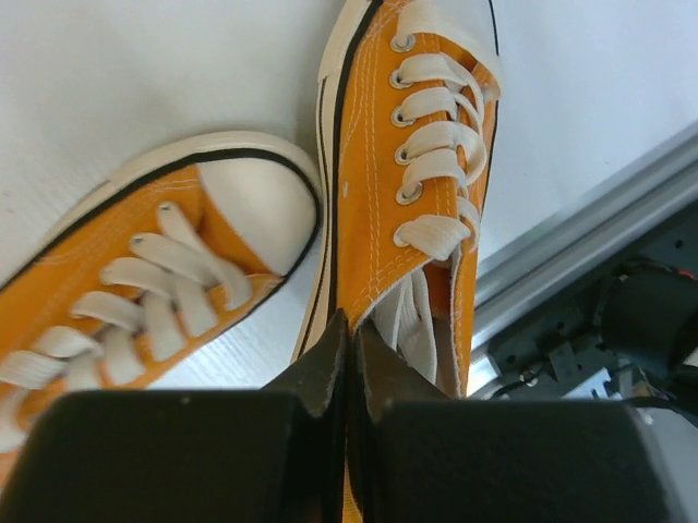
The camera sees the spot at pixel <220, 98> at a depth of 0.205 meters.
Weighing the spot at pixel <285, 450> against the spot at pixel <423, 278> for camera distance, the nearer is the spot at pixel <285, 450>.
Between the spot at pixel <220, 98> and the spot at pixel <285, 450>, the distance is 0.203 meters.
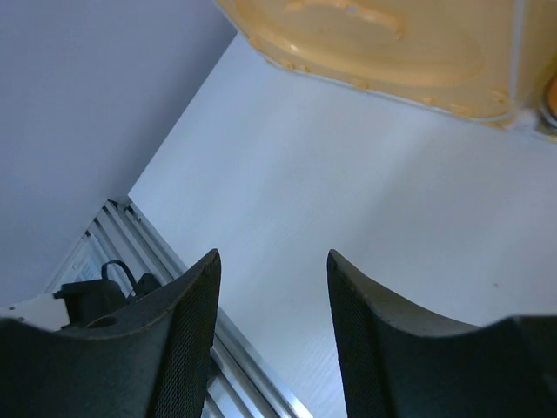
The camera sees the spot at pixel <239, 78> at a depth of 0.535 meters.
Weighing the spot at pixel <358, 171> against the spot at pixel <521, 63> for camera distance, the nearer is the spot at pixel <521, 63>.
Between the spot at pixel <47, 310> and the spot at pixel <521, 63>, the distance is 0.449 meters.
